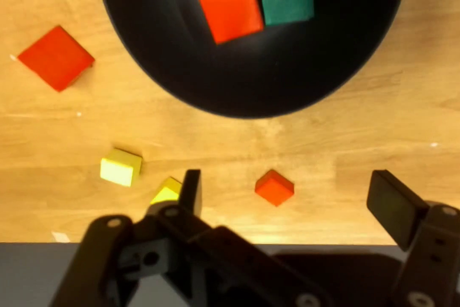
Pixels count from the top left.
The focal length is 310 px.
The small red block is roughly 4 cm across.
Judging by eye, the small red block is 33 cm from the camera.
